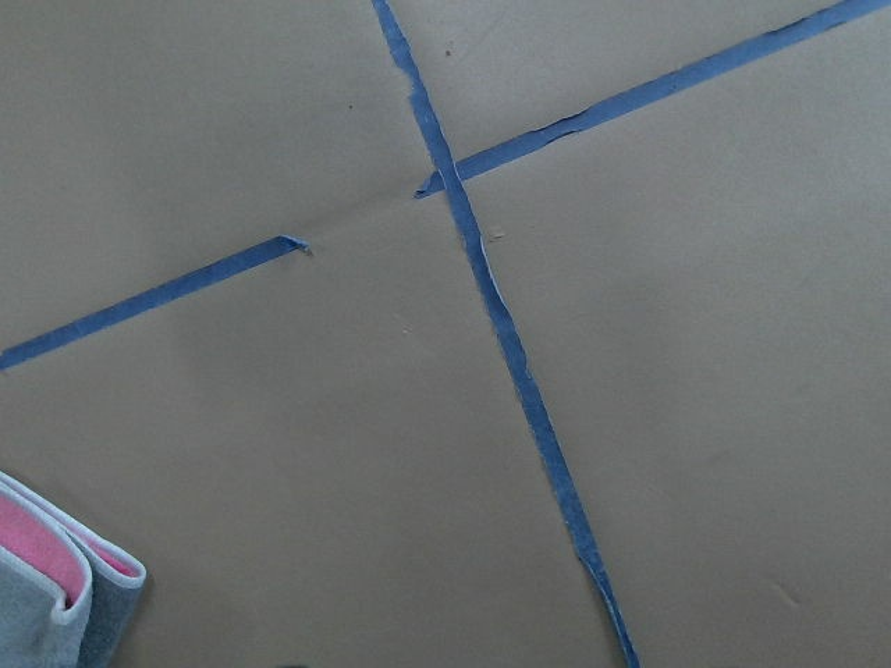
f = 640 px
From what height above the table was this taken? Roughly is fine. The camera is at 0.31 m.
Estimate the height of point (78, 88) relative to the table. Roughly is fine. It's 0.00 m up.
